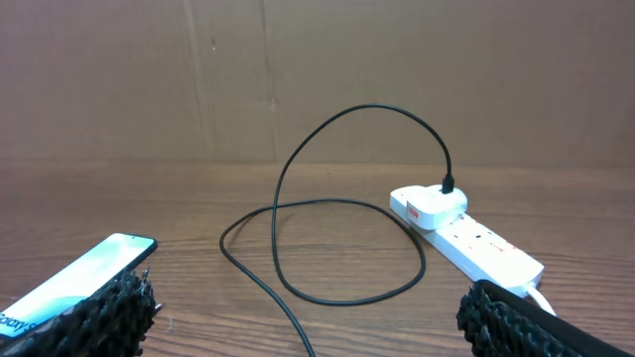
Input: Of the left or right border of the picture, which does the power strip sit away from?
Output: left
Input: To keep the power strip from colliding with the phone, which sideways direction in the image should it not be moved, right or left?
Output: left
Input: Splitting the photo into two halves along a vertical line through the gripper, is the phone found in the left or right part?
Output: left
